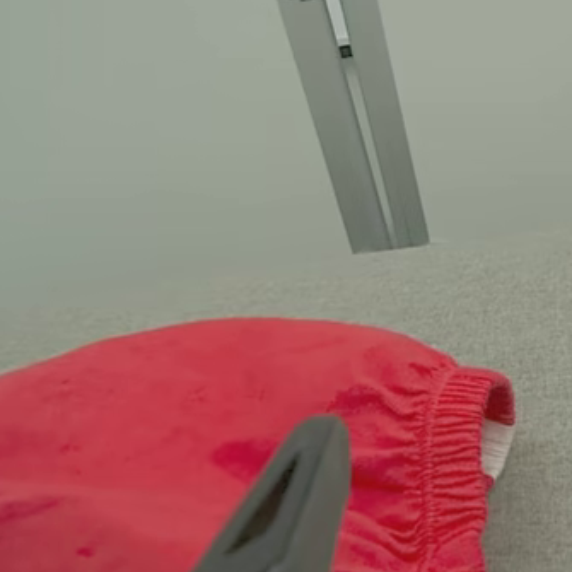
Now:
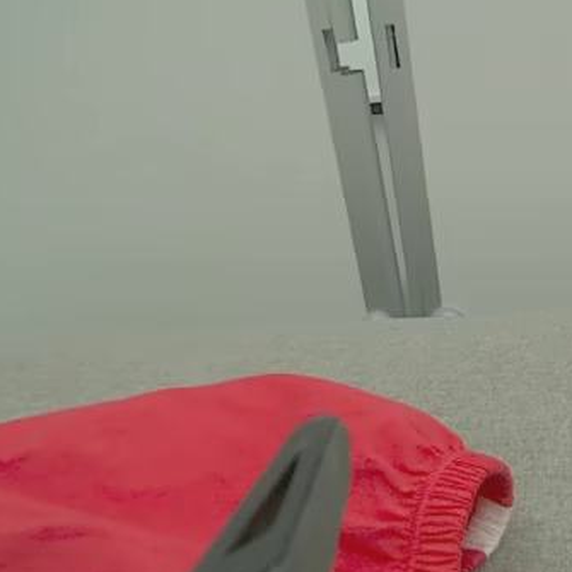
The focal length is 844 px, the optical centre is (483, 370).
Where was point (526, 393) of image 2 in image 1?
[520, 313]
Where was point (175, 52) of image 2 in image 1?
out of view
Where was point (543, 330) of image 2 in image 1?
[534, 247]
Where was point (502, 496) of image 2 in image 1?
[505, 413]
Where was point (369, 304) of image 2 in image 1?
[355, 245]
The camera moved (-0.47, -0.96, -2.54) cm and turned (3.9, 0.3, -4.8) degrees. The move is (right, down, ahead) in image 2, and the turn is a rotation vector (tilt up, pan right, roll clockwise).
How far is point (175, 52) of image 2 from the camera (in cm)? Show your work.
Same point in image 1: out of view, so can't triangulate
Depth by eye ≈ 73.1 cm
